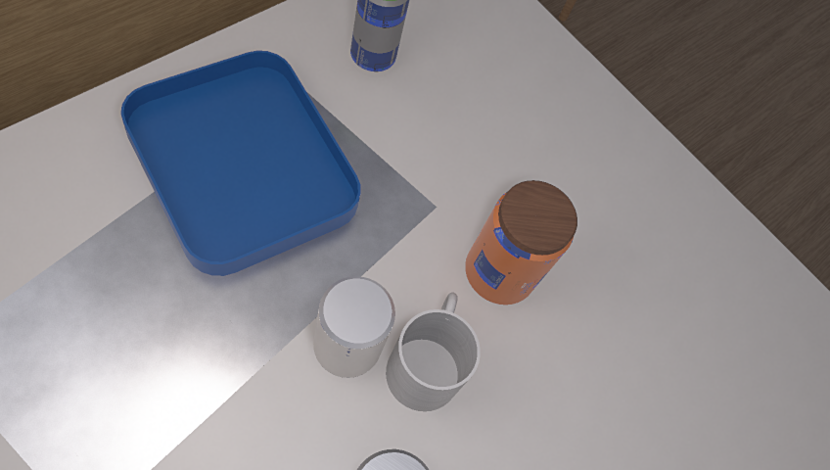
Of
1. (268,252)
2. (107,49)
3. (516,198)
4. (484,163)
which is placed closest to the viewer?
(516,198)

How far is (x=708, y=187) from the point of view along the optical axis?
985mm

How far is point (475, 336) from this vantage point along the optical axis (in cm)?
73.3

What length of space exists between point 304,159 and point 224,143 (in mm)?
97

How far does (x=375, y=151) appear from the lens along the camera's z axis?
0.918 meters

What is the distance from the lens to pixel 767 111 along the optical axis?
7.665 feet

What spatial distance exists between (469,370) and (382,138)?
1.093 ft

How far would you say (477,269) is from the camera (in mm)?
820

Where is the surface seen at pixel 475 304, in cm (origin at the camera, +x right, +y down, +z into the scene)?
(7.0, 8.0, 84.9)

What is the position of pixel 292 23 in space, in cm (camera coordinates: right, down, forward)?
(-16.5, -28.5, 98.5)

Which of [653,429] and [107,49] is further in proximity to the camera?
[107,49]

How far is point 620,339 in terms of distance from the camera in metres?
0.862

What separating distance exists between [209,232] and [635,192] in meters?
0.540

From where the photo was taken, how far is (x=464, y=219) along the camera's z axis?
35.30 inches

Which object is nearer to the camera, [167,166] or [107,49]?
[167,166]

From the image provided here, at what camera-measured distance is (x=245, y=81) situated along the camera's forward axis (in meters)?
0.926

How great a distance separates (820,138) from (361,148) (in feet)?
6.435
